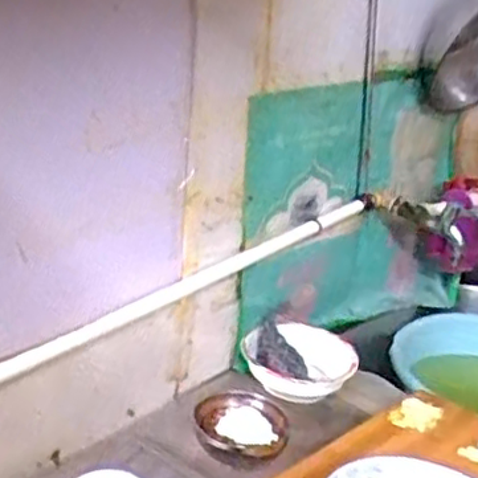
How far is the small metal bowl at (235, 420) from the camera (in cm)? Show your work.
Edge pixels: (193, 413), (288, 434)
True size ≈ 11.6 cm
Size in pixels = √((288 - 193)² + (434 - 413)²) = 97 px
Focal length ≈ 740 px
Distance from the camera = focal length · true size / size in pixels = 740 · 11.6 / 97 = 88.5 cm
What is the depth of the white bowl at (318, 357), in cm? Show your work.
Edge pixels: (239, 344), (354, 375)
True size ≈ 16.7 cm
Size in pixels = √((354 - 239)² + (375 - 344)²) = 119 px
Distance from the camera = focal length · true size / size in pixels = 740 · 16.7 / 119 = 103.8 cm
